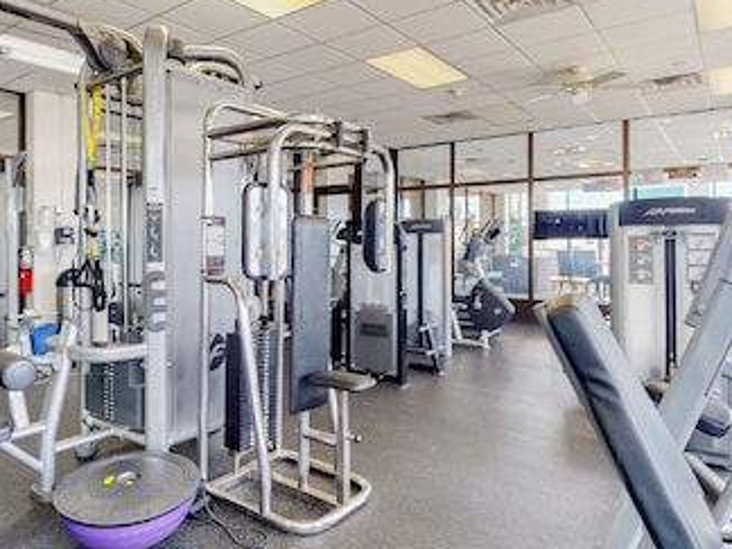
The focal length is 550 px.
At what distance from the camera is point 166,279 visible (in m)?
2.81

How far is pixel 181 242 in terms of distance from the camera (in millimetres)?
3076

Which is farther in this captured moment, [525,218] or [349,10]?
[525,218]

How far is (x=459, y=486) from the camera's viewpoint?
3.26 m

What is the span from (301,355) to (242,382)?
1.25ft

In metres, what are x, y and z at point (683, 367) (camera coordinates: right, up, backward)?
(0.73, -0.21, -1.43)

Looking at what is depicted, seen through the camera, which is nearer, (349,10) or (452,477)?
(452,477)

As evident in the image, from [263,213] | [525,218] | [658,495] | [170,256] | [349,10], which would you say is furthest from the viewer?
[525,218]

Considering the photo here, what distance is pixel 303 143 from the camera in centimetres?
287

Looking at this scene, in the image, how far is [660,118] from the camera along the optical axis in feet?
27.1

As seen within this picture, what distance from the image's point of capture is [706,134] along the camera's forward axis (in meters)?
9.00

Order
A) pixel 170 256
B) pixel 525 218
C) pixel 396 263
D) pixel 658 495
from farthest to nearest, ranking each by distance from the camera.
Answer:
pixel 525 218 > pixel 396 263 > pixel 170 256 > pixel 658 495

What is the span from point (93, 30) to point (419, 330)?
4346 mm

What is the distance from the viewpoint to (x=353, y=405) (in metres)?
4.64

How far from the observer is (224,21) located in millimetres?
4203

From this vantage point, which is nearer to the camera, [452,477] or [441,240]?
[452,477]

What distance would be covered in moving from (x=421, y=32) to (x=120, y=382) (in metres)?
3.70

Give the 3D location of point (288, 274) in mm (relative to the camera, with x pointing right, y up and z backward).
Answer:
(-412, 8, -2718)

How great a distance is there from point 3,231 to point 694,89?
8062 mm

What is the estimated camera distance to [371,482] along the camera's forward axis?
323 cm

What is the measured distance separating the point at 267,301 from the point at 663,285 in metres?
2.65

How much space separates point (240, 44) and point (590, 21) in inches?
116

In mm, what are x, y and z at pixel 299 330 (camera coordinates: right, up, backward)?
(-347, -266, -2670)
